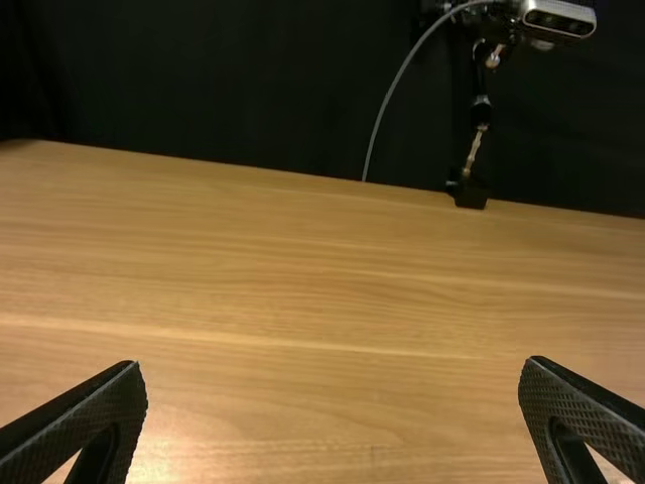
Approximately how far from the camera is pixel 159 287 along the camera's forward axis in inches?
13.65

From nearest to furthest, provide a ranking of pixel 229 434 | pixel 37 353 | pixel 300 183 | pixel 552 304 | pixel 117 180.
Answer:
pixel 229 434 < pixel 37 353 < pixel 552 304 < pixel 117 180 < pixel 300 183

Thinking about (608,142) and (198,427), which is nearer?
(198,427)

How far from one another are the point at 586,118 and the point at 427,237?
440mm

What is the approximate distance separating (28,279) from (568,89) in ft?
2.65

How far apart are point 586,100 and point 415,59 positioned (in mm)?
318

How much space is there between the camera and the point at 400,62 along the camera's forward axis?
61.9 cm

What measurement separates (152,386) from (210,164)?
0.40m

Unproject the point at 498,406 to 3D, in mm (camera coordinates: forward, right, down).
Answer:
(292, 129, 125)

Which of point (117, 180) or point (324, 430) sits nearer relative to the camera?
point (324, 430)

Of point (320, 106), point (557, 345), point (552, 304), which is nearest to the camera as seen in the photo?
point (557, 345)

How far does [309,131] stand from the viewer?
2.217 feet

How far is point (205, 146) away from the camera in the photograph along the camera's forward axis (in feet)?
2.24

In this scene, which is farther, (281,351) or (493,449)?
(281,351)

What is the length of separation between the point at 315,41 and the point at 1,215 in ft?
1.54

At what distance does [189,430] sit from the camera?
0.24 meters

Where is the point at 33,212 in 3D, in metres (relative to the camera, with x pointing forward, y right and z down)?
(0.414, -0.310, -0.029)

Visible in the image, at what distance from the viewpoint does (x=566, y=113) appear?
692mm

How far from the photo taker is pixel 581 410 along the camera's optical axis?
0.211 feet

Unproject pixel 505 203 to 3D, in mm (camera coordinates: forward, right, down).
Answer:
(648, 296, -61)

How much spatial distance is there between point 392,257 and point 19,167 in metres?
0.48

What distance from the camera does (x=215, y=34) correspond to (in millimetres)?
594

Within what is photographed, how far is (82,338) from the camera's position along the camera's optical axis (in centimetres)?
28.7
